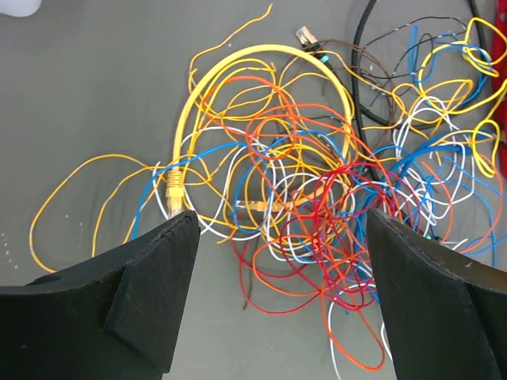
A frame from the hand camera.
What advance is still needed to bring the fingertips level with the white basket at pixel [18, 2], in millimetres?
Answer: 167 millimeters
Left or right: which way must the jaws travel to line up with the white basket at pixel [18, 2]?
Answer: left
